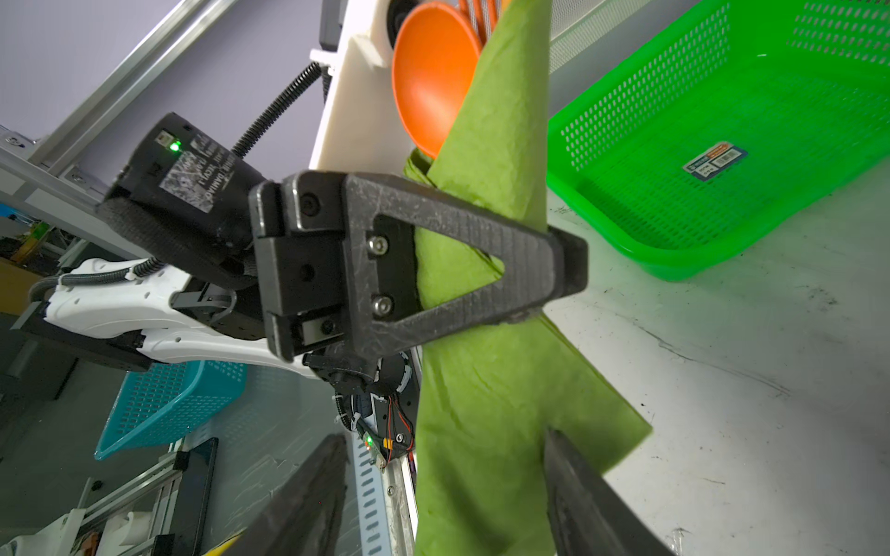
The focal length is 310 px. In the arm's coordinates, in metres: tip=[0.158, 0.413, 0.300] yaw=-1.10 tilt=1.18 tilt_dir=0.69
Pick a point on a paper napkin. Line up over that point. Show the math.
Paper napkin: pixel (487, 385)
Spot straight below the gripper: (578, 498)
Offset right in the picture ≈ 0.019 m (measured parallel to the ground, though from here the point appears left of the landing spot)
Offset up in the picture ≈ 0.014 m
Picture right, in the arm's axes = (cos(yaw), sin(yaw)) = (cos(-1.10), sin(-1.10)) = (0.454, -0.891)
Picture up, in the arm's axes = (-sin(yaw), cos(yaw)) = (0.891, 0.454)
Move = offset right × picture right + offset up × picture up = 0.019 × (0.454, -0.891) + 0.014 × (0.891, 0.454) = (0.021, -0.011) m
New position = tip + move = (0.158, 0.413) + (0.021, -0.011) = (0.179, 0.402) m
Length of the move = √(0.021² + (-0.011)²) = 0.024 m
Lined up before moving (within 0.02 m)? 0.024 ≥ 0.02, so no
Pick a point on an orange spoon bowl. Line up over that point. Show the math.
Orange spoon bowl: pixel (433, 82)
Spot straight below the gripper: (578, 498)
Offset right in the picture ≈ 0.028 m (measured parallel to the ground, though from here the point appears left of the landing spot)
Offset up in the picture ≈ 0.086 m
Picture right, in the arm's axes = (cos(yaw), sin(yaw)) = (cos(-1.10), sin(-1.10)) = (0.454, -0.891)
Picture up, in the arm's axes = (-sin(yaw), cos(yaw)) = (0.891, 0.454)
Move = offset right × picture right + offset up × picture up = 0.028 × (0.454, -0.891) + 0.086 × (0.891, 0.454) = (0.089, 0.014) m
New position = tip + move = (0.158, 0.413) + (0.089, 0.014) = (0.247, 0.427) m
Length of the move = √(0.089² + 0.014²) = 0.090 m
Lined up before moving (within 0.02 m)? 0.090 ≥ 0.02, so no
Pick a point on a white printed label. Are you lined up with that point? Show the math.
White printed label: pixel (193, 177)
Spot straight below the gripper: (578, 498)
Offset right in the picture ≈ -0.095 m
Offset up in the picture ≈ 0.107 m
Picture right, in the arm's axes = (cos(yaw), sin(yaw)) = (cos(-1.10), sin(-1.10)) = (0.454, -0.891)
Picture up, in the arm's axes = (-sin(yaw), cos(yaw)) = (0.891, 0.454)
Move = offset right × picture right + offset up × picture up = -0.095 × (0.454, -0.891) + 0.107 × (0.891, 0.454) = (0.052, 0.133) m
New position = tip + move = (0.158, 0.413) + (0.052, 0.133) = (0.210, 0.546) m
Length of the move = √(0.052² + 0.133²) = 0.143 m
Lined up (within 0.02 m)? 0.143 ≥ 0.02, so no
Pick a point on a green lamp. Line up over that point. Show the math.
Green lamp: pixel (174, 144)
Spot straight below the gripper: (578, 498)
Offset right in the picture ≈ -0.094 m
Offset up in the picture ≈ 0.114 m
Picture right, in the arm's axes = (cos(yaw), sin(yaw)) = (cos(-1.10), sin(-1.10)) = (0.454, -0.891)
Picture up, in the arm's axes = (-sin(yaw), cos(yaw)) = (0.891, 0.454)
Move = offset right × picture right + offset up × picture up = -0.094 × (0.454, -0.891) + 0.114 × (0.891, 0.454) = (0.059, 0.136) m
New position = tip + move = (0.158, 0.413) + (0.059, 0.136) = (0.217, 0.549) m
Length of the move = √(0.059² + 0.136²) = 0.148 m
Lined up before moving (within 0.02 m)? 0.148 ≥ 0.02, so no
